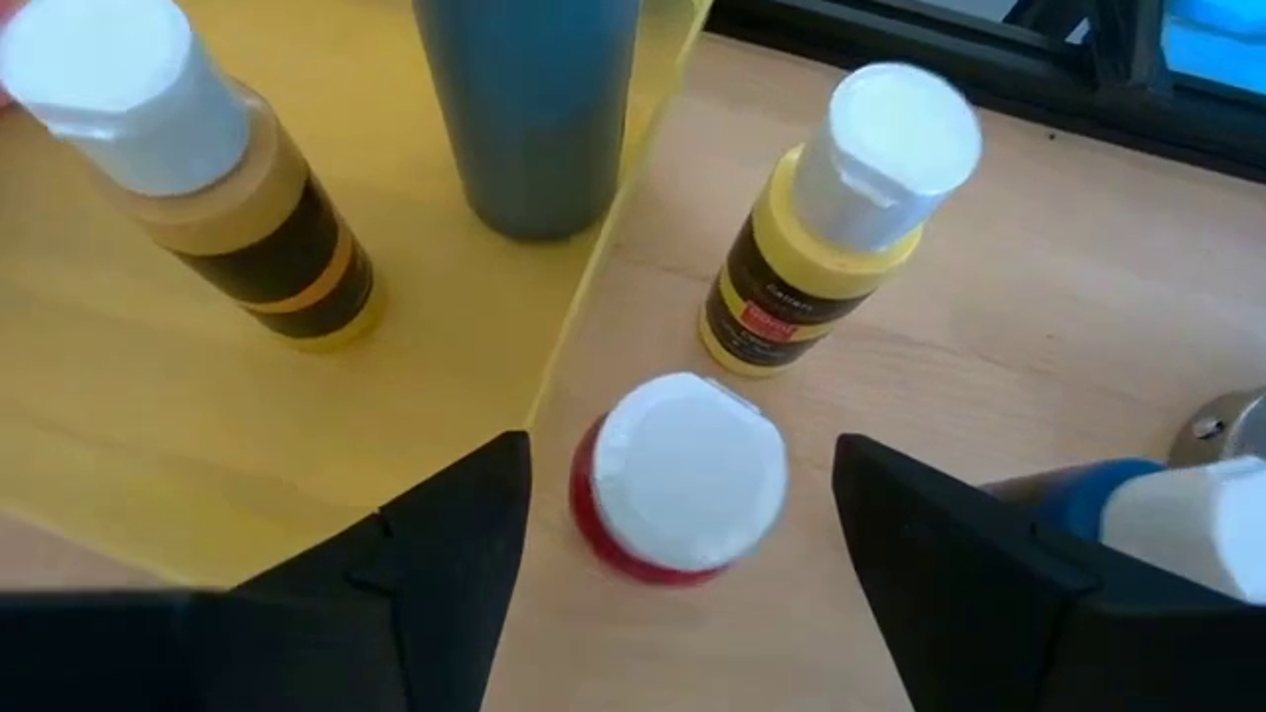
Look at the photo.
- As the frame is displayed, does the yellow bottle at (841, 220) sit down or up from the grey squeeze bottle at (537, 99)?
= down
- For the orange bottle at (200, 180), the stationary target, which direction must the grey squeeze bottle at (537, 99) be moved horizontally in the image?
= left
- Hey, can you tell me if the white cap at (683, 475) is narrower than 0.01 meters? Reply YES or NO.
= NO.
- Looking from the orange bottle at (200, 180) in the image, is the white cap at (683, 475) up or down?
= down
